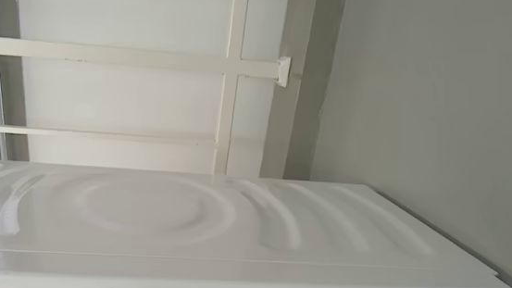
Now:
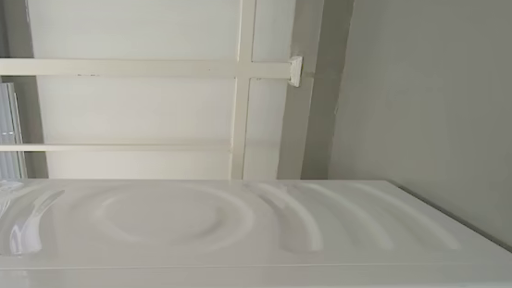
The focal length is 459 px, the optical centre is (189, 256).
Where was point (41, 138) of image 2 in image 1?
[23, 121]
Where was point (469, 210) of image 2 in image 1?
[444, 218]
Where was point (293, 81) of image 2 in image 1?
[280, 81]
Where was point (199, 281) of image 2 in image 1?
[178, 273]
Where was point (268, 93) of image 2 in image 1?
[256, 91]
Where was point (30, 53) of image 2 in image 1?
[16, 33]
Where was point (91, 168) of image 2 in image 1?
[73, 154]
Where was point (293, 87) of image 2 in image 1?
[281, 87]
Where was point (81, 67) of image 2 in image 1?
[69, 51]
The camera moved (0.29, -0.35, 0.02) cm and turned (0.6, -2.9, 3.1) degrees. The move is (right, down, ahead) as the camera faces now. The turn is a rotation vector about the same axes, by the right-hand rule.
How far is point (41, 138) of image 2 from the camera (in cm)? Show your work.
Same point in image 1: (23, 121)
Lens distortion: small
Without the rotation = (23, 121) rotated by (-0.6, 2.9, -3.1) degrees = (43, 137)
Shift in x = 43 - 41 = 2 px, too small to triangulate
Estimated depth: about 114.9 cm
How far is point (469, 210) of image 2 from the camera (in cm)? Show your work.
Same point in image 1: (444, 218)
Lens distortion: small
Without the rotation = (444, 218) rotated by (-0.6, 2.9, -3.1) degrees = (473, 207)
Shift in x = 473 - 469 = 4 px, too small to triangulate
Estimated depth: about 63.7 cm
